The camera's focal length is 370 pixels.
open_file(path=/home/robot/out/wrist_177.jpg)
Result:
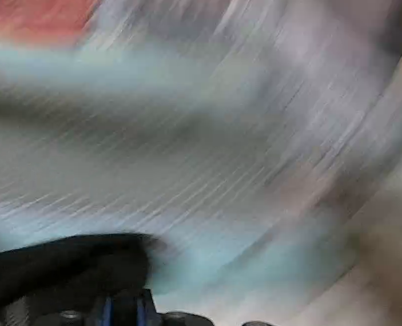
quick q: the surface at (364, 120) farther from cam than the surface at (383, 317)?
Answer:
yep
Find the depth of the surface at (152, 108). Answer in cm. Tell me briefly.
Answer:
That's 48 cm.
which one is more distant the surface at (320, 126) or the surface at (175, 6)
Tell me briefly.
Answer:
The farther one is the surface at (175, 6).
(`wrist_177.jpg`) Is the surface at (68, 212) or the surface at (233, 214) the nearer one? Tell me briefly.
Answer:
It looks like the surface at (68, 212) is nearer.
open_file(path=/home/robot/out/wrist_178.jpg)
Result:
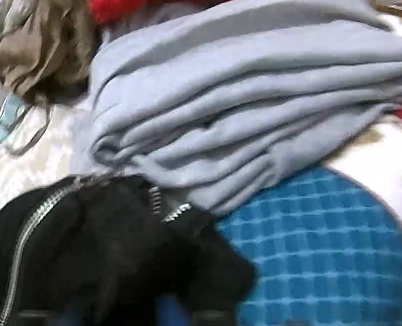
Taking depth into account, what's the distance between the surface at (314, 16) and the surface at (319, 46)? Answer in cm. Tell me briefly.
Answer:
approx 5 cm
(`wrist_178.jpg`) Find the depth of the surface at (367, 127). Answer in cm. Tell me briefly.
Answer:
Estimated at 20 cm.
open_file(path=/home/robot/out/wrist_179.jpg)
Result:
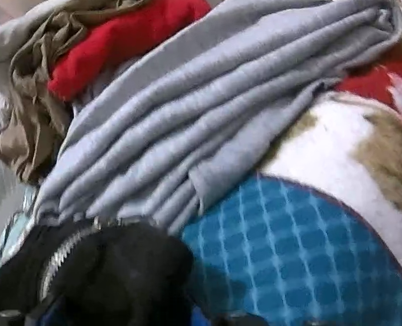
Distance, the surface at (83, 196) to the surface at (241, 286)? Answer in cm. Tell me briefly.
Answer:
It's about 10 cm.
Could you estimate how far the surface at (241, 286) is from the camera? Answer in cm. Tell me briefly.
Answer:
Around 14 cm.
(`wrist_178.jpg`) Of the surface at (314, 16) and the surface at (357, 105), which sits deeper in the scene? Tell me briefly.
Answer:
The farther one is the surface at (314, 16).
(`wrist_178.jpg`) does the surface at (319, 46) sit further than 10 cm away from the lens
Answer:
yep
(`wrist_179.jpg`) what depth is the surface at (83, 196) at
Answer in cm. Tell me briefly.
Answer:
Close to 19 cm.
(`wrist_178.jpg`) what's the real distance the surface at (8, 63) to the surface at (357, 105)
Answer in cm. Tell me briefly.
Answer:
My estimate is 36 cm.
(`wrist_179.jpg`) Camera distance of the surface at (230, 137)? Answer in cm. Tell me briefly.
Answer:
Roughly 18 cm.
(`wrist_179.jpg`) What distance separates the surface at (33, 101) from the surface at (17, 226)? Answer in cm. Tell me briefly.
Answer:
Just about 20 cm.
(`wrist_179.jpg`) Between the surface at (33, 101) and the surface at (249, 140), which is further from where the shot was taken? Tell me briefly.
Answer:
the surface at (33, 101)
